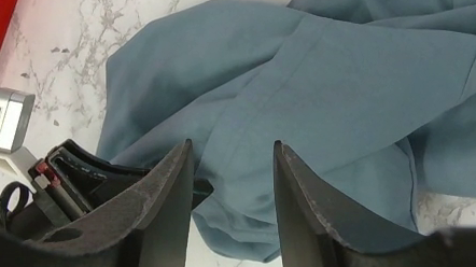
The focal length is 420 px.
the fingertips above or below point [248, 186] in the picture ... above
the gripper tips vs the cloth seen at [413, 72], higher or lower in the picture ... lower
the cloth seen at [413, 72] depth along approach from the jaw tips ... 108 millimetres
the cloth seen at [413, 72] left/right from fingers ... 118 millimetres to the right
